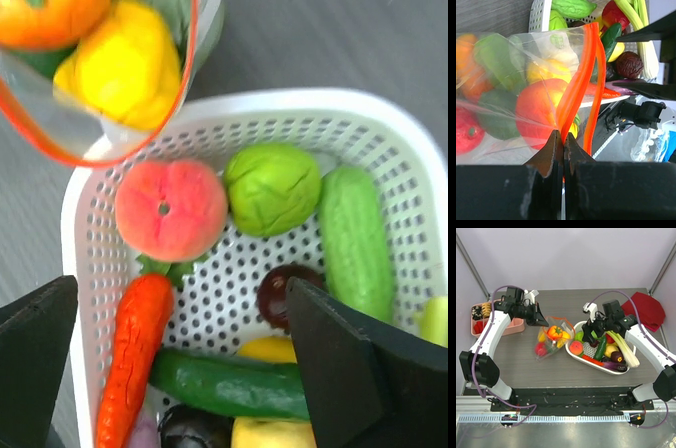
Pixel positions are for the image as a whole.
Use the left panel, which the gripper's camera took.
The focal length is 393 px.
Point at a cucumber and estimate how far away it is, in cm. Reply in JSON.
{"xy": [236, 384], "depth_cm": 25.1}
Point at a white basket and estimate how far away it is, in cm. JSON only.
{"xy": [81, 251], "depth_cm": 26.0}
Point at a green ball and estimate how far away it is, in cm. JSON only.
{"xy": [271, 184], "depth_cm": 25.3}
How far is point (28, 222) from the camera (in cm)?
35.0
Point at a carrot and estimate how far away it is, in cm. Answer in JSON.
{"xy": [131, 371], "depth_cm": 26.8}
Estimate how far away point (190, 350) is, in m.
0.297
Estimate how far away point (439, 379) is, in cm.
5.9
